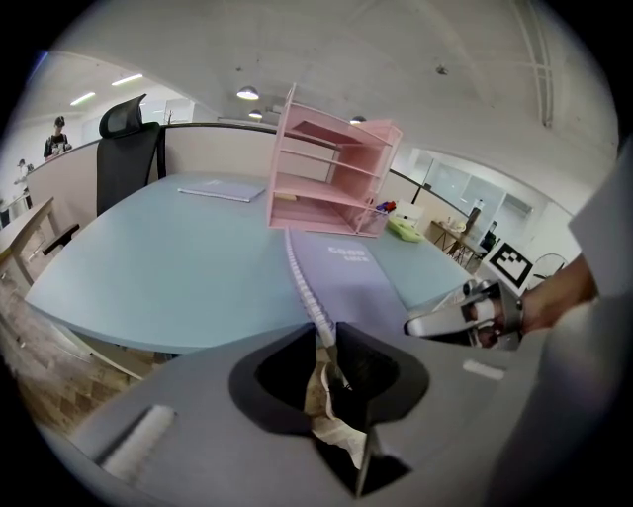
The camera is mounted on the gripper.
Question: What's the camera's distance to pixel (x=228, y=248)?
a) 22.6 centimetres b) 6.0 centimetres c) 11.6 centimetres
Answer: a

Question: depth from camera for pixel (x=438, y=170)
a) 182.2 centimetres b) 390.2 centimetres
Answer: b

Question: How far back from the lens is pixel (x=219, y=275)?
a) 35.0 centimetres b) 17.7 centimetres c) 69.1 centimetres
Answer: b

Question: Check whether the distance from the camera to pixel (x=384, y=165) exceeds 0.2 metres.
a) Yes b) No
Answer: a

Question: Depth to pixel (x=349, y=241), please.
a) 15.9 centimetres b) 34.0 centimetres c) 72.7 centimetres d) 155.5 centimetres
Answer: b

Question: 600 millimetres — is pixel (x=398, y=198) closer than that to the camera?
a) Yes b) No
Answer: b

